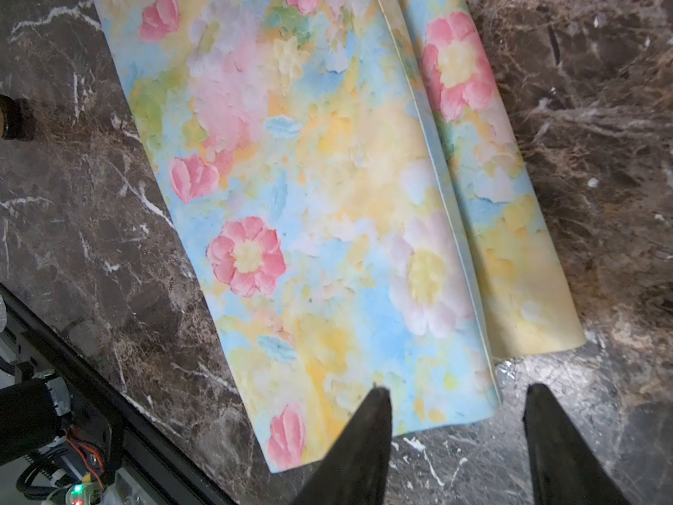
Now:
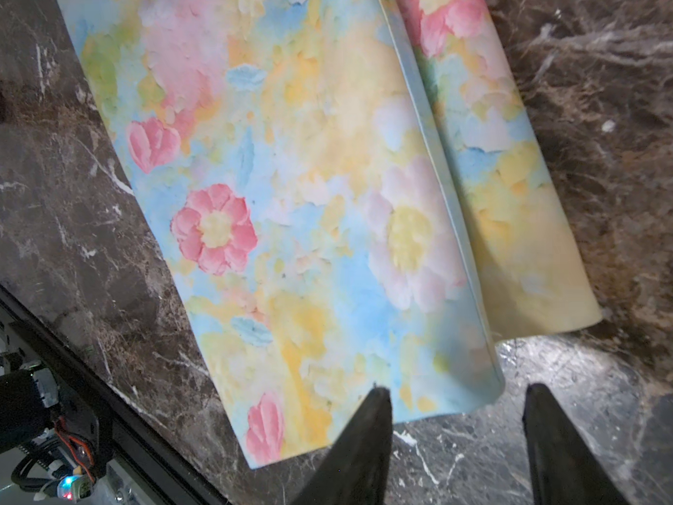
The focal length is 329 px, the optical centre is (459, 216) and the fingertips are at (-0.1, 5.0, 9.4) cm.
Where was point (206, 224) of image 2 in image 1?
[239, 252]
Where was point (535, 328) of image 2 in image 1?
[531, 348]
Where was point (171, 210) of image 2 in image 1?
[207, 237]
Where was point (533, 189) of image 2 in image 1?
[532, 234]
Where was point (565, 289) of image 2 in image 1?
[557, 316]
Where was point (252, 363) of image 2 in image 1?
[276, 377]
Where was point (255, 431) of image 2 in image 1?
[277, 439]
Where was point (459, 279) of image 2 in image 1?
[468, 313]
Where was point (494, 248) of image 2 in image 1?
[498, 281]
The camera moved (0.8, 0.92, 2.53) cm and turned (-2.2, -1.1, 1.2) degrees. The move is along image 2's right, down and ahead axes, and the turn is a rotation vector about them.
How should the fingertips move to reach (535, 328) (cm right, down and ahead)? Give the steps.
Same point in image 1: (531, 348)
Lens distortion: small
Corrected for the turn = (531, 348) rotated by (2.2, 1.1, -1.2) degrees = (539, 333)
Disparity in y = 333 − 328 = 5 px, too small to triangulate
Estimated depth ≈ 11.5 cm
Right of the camera ≈ 2.6 cm
Down from the camera ≈ 3.7 cm
Offset = (right, down, depth) − fingertips = (2.6, 3.7, 11.5) − (-0.1, 5.0, 9.4) = (2.7, -1.3, 2.1) cm
Between the fingers? no
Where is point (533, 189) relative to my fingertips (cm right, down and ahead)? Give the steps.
Same point in image 1: (532, 234)
Lens distortion: small, but non-square pixels can throw off triangulation
Estimated depth ≈ 11.1 cm
Right of the camera = (x − centre x) × depth / focal length = (533 − 459) × 11.1 / 329 = 2.5 cm
Down from the camera = (y − centre y) × depth / focal length = (189 − 216) × 11.1 / 329 = -0.9 cm
Offset = (right, down, depth) − fingertips = (2.5, -0.9, 11.1) − (-0.1, 5.0, 9.4) = (2.6, -5.9, 1.7) cm
Between the fingers? no
